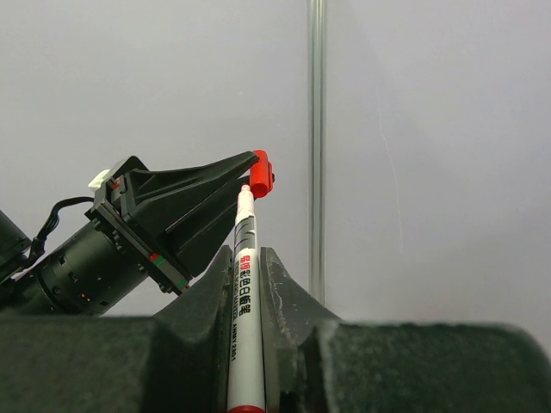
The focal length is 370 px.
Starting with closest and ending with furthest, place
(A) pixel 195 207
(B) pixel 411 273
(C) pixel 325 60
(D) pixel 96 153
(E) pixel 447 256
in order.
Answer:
1. (A) pixel 195 207
2. (D) pixel 96 153
3. (E) pixel 447 256
4. (B) pixel 411 273
5. (C) pixel 325 60

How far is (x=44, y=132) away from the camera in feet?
1.833

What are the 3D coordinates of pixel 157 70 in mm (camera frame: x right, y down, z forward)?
(-216, -248, 669)

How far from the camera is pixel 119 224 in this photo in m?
0.214

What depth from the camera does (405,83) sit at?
2.518 feet

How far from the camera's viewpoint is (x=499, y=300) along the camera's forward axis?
2.270 ft

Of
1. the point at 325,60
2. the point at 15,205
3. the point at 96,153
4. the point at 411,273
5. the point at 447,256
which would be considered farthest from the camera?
the point at 325,60

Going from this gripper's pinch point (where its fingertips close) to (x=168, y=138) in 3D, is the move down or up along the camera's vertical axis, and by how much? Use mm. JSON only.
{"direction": "up", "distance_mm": 149}

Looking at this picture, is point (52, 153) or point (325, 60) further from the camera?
point (325, 60)

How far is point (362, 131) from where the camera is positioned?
85.6 cm

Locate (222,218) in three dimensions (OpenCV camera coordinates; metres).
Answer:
(-0.034, 0.007, 0.233)

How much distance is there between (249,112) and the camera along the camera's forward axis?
31.49 inches

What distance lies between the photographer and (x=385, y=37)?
0.784 m

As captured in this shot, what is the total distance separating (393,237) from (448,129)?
251 mm

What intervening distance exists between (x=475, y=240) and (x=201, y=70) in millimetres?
610

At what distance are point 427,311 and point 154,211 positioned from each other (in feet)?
2.428

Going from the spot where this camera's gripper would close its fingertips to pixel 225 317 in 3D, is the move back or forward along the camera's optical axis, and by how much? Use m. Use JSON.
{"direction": "back", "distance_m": 0.059}

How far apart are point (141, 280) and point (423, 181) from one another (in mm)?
651

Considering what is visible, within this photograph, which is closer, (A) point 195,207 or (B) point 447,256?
(A) point 195,207

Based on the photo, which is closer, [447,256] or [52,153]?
[52,153]

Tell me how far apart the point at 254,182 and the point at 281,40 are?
72.2 centimetres

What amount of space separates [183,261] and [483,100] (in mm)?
643

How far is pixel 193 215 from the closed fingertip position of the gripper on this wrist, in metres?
0.088

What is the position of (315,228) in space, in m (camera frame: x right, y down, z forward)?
(0.101, 0.057, 0.974)

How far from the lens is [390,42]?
77.9 centimetres

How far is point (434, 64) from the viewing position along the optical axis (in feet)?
2.364

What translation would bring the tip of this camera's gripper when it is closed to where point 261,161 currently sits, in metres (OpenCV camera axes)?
(0.002, -0.048, 0.080)
